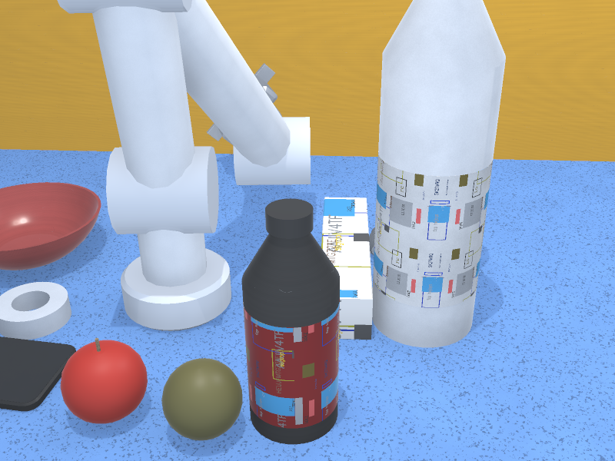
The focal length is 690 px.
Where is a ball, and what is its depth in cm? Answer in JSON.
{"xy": [202, 399], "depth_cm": 45.2}
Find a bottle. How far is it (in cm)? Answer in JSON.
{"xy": [291, 329], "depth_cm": 43.2}
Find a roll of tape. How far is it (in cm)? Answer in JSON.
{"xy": [35, 319], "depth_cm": 58.0}
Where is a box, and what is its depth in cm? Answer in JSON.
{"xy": [350, 263], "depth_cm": 61.1}
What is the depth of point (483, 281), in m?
0.661
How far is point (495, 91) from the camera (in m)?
0.484
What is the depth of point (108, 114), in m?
1.107
